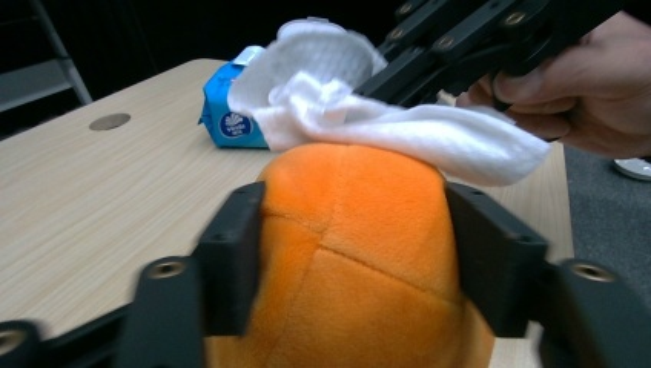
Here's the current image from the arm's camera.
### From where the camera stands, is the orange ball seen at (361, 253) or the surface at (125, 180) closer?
orange ball seen at (361, 253)

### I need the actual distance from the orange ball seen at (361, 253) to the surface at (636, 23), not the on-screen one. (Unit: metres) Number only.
0.168

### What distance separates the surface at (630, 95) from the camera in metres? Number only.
0.143

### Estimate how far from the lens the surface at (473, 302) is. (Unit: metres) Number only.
0.081

